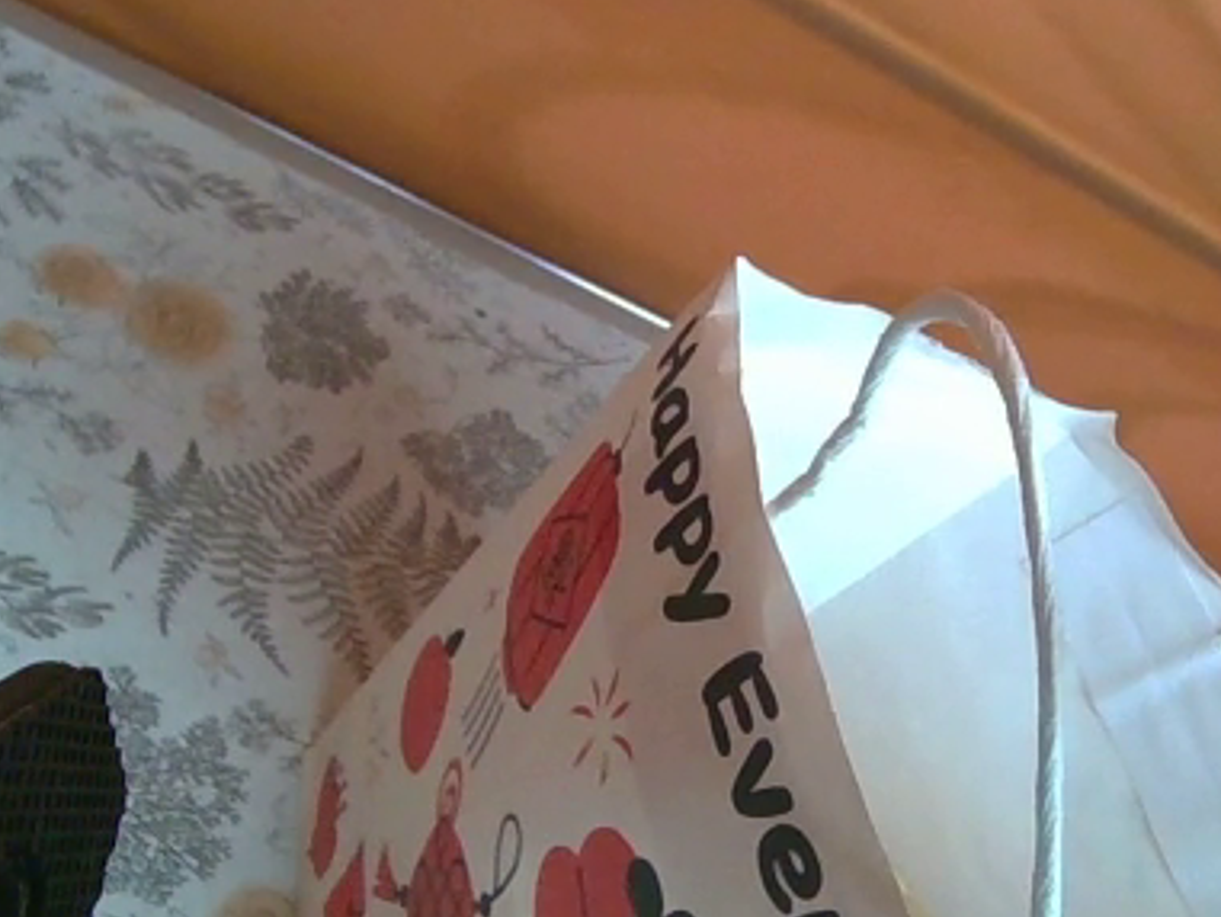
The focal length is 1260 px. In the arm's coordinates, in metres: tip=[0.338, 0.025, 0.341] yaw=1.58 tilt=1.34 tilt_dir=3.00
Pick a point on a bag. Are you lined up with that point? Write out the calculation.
Bag: at (626, 812)
Going straight down, the gripper lands: below the image
Offset right in the image ≈ 0.058 m
Offset up in the image ≈ 0.054 m
Image right, in the arm's axes = (cos(yaw), sin(yaw)) = (cos(1.58), sin(1.58)) = (-0.009, 1.000)
Image up, in the arm's axes = (-sin(yaw), cos(yaw)) = (-1.000, -0.009)
Move = offset right × image right + offset up × image up = 0.058 × (-0.009, 1.000) + 0.054 × (-1.000, -0.009) = (-0.055, 0.058) m
Goal = tip + move = (0.338, 0.025) + (-0.055, 0.058) = (0.283, 0.083) m
Length of the move = √((-0.055)² + 0.058²) = 0.080 m
Lined up (within 0.02 m)? 0.080 ≥ 0.02, so no
